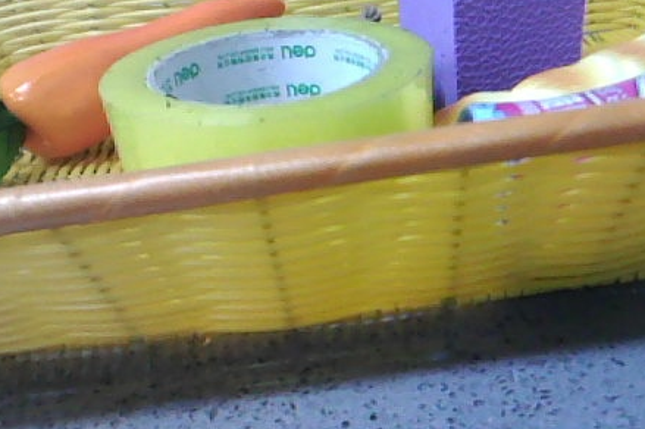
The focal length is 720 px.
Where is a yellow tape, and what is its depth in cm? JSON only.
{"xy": [222, 91], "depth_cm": 28.7}
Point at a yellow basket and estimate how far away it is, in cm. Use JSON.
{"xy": [81, 254], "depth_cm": 16.3}
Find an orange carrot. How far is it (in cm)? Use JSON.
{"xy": [49, 88], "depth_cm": 29.5}
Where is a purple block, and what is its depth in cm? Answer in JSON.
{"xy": [492, 34], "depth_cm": 29.3}
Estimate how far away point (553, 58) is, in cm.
30.8
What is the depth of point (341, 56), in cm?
27.9
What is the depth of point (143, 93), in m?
0.232
